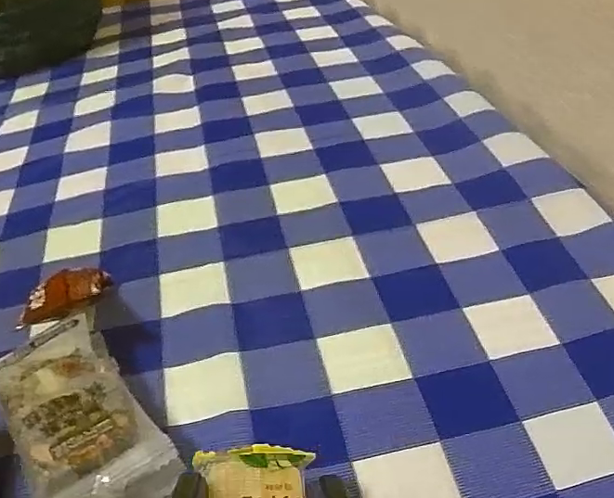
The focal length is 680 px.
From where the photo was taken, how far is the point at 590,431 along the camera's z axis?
20.0 centimetres

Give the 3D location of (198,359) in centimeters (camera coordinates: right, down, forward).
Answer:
(-3.9, 3.9, 24.4)

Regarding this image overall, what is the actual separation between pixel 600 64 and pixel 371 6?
1.099ft

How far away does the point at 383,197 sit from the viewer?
1.042 feet

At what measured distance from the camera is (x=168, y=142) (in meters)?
0.388

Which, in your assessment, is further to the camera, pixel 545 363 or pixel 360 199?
pixel 360 199

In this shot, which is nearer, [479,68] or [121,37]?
[479,68]

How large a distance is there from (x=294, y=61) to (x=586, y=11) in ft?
0.749

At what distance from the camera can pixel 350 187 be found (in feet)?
1.079

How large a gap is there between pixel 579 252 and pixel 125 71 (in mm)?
355

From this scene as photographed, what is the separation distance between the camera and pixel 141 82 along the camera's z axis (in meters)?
0.469

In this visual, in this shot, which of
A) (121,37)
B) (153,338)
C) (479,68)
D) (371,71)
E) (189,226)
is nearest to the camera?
(153,338)

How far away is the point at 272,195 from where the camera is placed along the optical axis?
33.0 centimetres

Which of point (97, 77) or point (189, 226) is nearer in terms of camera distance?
point (189, 226)

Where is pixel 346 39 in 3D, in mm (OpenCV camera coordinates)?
(31, -155, 497)

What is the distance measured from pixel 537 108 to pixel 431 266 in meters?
0.135

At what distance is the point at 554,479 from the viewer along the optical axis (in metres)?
0.188

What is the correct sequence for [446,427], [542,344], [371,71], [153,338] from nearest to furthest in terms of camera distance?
[446,427]
[542,344]
[153,338]
[371,71]

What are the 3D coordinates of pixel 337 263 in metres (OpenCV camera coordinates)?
(0.012, 0.006, 0.281)

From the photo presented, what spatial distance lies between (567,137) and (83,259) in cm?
23.9

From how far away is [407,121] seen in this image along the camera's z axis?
14.88 inches

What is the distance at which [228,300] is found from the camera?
10.61 inches

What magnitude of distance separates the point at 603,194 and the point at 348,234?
0.123 metres
